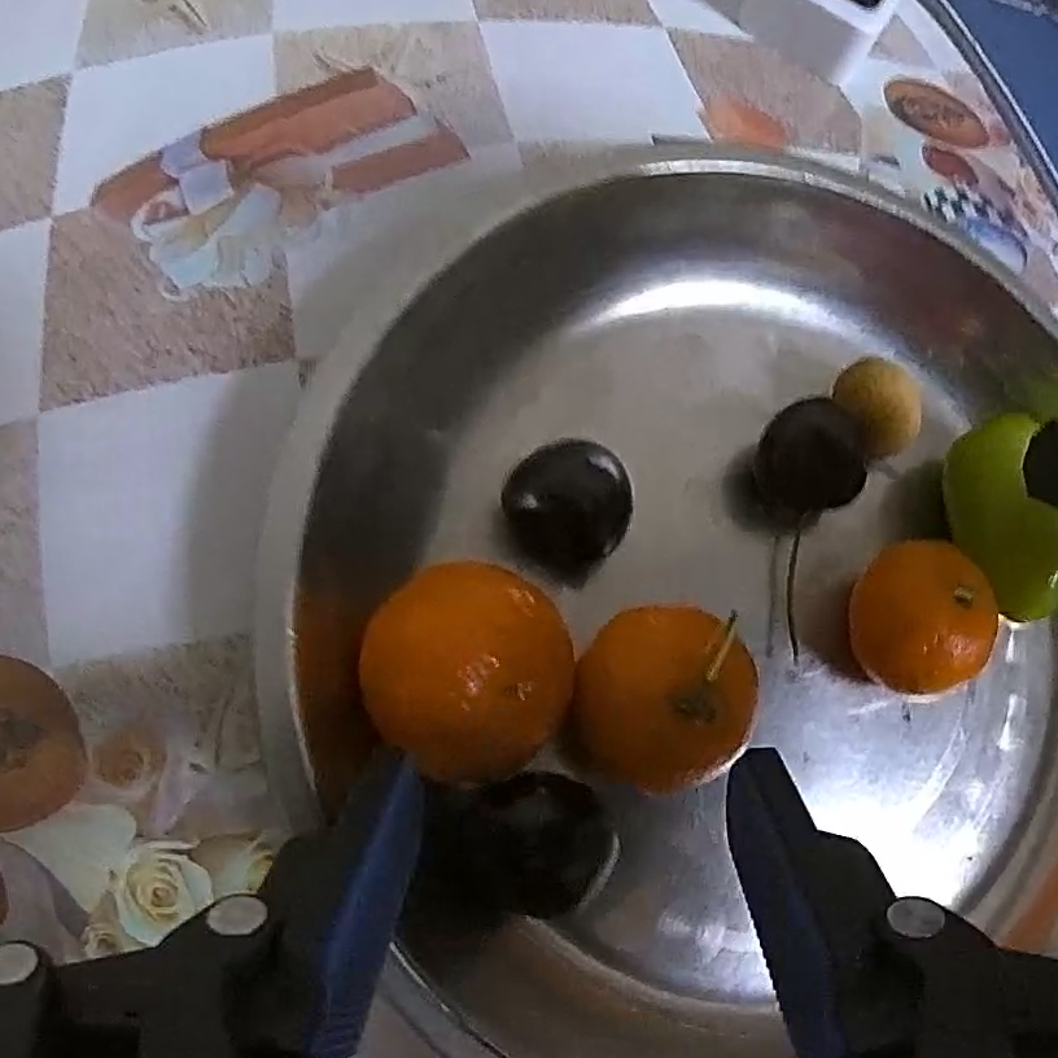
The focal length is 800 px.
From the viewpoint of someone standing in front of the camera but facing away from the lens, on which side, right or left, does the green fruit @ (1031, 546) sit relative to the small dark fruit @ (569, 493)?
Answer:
Right
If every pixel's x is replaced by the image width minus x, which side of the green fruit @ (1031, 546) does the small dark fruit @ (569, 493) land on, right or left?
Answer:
Right
